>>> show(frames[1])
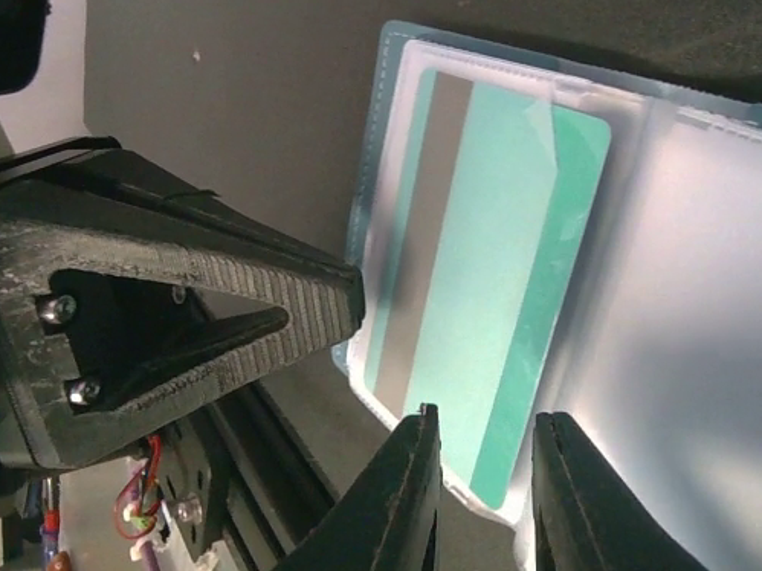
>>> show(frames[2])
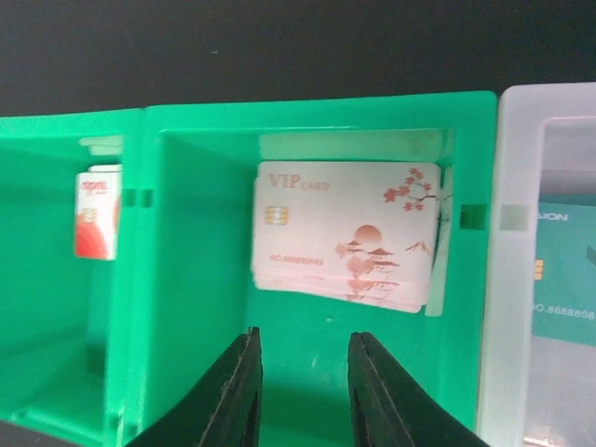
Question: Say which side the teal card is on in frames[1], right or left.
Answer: Right.

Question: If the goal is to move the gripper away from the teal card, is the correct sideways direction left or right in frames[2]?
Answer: Left.

